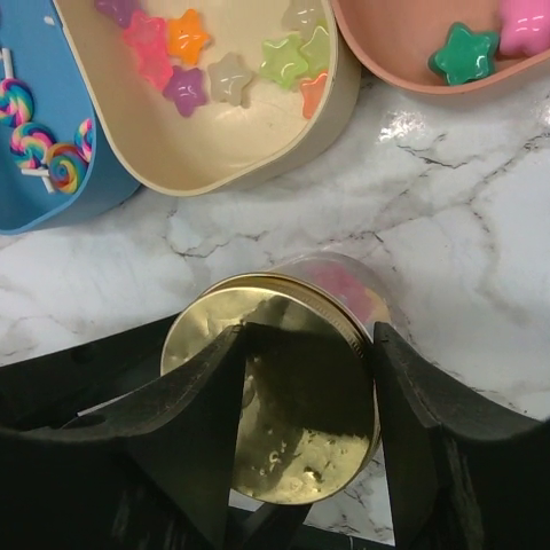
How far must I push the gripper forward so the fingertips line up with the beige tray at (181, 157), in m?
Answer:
0.094 m
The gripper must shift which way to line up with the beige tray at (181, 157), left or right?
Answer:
Left
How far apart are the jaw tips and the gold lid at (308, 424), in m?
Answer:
0.029 m
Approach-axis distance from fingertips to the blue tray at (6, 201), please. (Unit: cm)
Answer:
10.1 cm
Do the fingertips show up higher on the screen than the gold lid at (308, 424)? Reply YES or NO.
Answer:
YES
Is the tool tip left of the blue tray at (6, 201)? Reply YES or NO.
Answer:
NO
